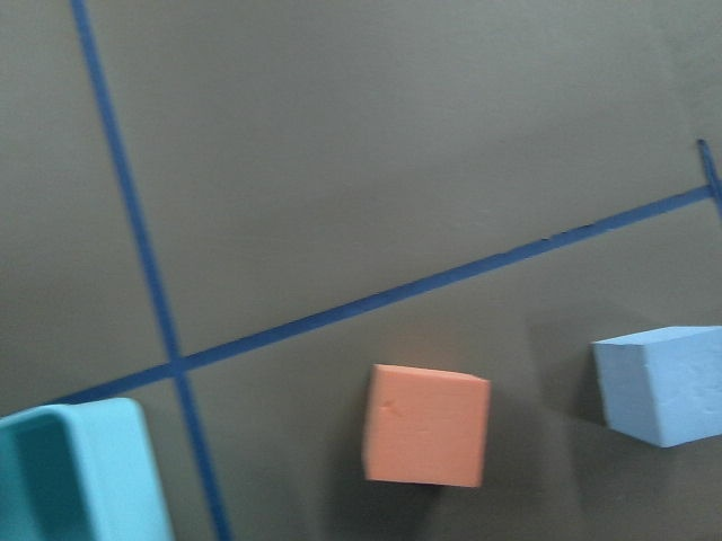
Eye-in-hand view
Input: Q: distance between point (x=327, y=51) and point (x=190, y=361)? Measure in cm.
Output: 24.4 cm
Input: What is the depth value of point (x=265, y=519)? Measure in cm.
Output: 35.2 cm
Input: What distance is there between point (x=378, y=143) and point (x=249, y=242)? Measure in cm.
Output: 11.7 cm
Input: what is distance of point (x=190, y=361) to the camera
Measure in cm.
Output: 36.0 cm
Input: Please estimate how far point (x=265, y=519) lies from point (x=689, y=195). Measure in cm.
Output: 38.2 cm
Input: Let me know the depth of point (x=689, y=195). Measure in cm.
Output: 38.8 cm
